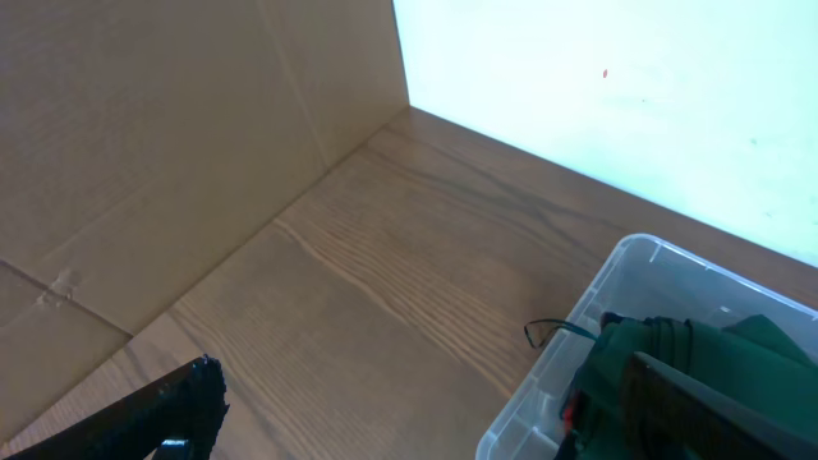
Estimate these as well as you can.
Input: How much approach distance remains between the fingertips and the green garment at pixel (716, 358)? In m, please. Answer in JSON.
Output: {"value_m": 0.161}
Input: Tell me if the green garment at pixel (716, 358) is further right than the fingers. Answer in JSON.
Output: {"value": true}
